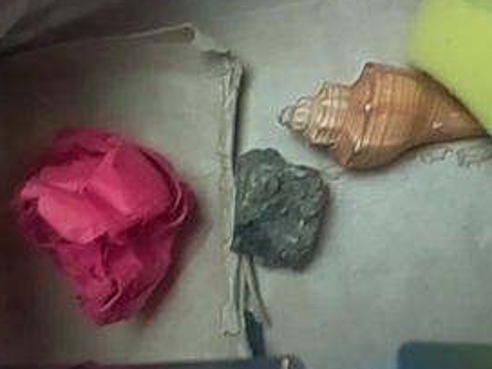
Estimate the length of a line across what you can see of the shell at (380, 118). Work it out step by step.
True span ≈ 3.2 cm
Edge pixels: (365, 66), (393, 161)
Span in pixels = √((393 - 365)² + (161 - 66)²) = 99 px
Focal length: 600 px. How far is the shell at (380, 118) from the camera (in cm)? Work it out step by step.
Distance from the camera = focal length · true span / span in pixels = 600 · 3.2 / 99 = 19.4 cm
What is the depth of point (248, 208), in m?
0.19
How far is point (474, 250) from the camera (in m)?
0.21
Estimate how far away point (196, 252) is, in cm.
20.8
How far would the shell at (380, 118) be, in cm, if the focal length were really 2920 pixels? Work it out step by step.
Distance from the camera = focal length · true span / span in pixels = 2920 · 3.2 / 99 = 94.4 cm
